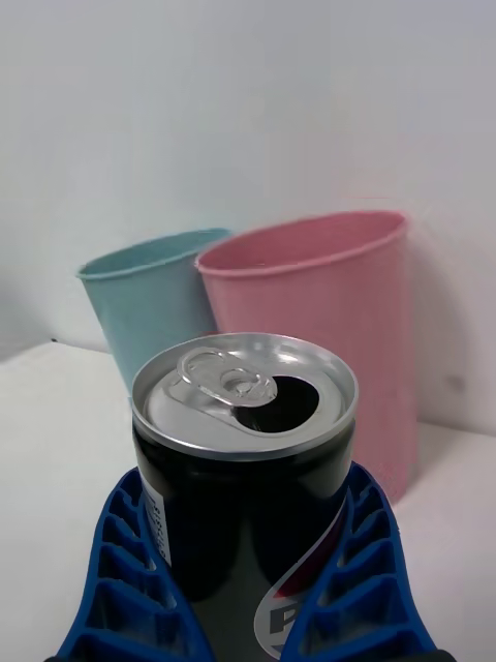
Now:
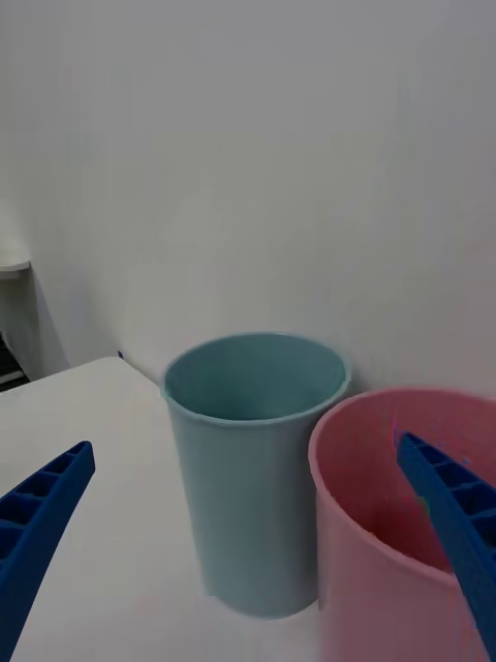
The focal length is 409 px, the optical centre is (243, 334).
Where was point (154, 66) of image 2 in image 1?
[17, 31]
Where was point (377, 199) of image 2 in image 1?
[218, 86]
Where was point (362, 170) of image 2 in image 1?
[202, 66]
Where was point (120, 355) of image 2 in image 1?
[54, 340]
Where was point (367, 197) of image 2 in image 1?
[211, 87]
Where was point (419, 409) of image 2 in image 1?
[285, 238]
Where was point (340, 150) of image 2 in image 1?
[183, 56]
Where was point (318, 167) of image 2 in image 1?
[171, 76]
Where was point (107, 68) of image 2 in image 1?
out of view
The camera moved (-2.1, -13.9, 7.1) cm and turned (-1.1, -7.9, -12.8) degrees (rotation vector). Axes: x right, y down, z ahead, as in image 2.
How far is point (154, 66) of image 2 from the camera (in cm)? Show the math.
Same point in image 1: (17, 31)
Lens distortion: small
Without the rotation = (17, 31) rotated by (1.1, 7.9, 12.8) degrees = (151, 0)
Disparity in y = 0 − 66 = -66 px
Pixels from centre = 0 − 334 = -334 px
Depth = (focal length × move down − pixels from centre × move ahead) ÷ disparity = (409 × (-13.9) − (-334) × 7.1) ÷ (-66) = (-5685.1 − (-2371.4)) ÷ (-66) = -3313.7 ÷ (-66) = 50.2 cm
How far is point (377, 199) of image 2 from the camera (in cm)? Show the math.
Same point in image 1: (218, 86)
Lens distortion: small
Without the rotation = (218, 86) rotated by (1.1, 7.9, 12.8) degrees = (332, 79)
Disparity in y = 79 − 199 = -120 px
Pixels from centre = 79 − 334 = -255 px
Depth = (focal length × move down − pixels from centre × move ahead) ÷ disparity = (409 × (-13.9) − (-255) × 7.1) ÷ (-120) = (-5685.1 − (-1810.5)) ÷ (-120) = -3874.6 ÷ (-120) = 32.3 cm
